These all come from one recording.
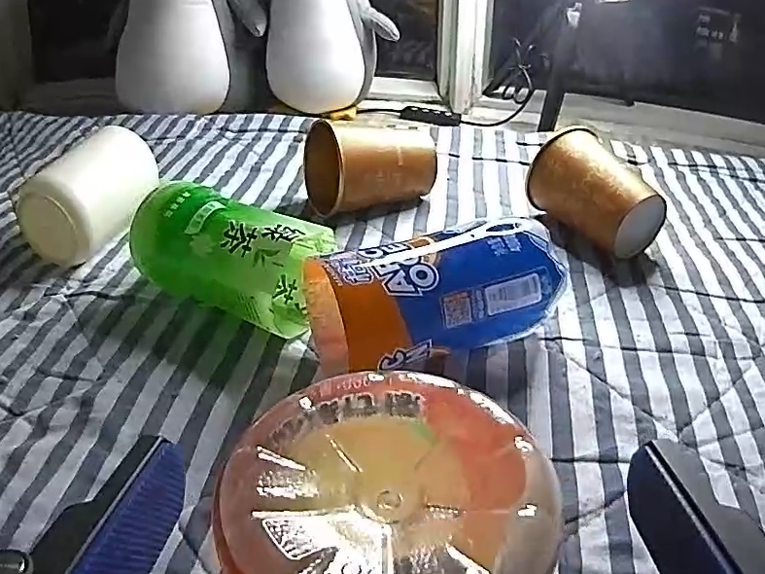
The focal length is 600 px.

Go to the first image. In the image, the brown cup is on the right.
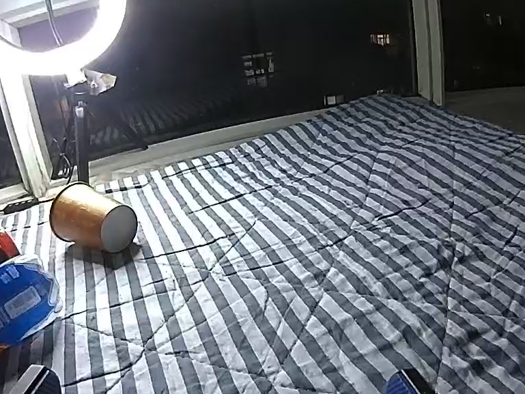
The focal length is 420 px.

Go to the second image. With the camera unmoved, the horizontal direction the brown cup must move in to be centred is right.
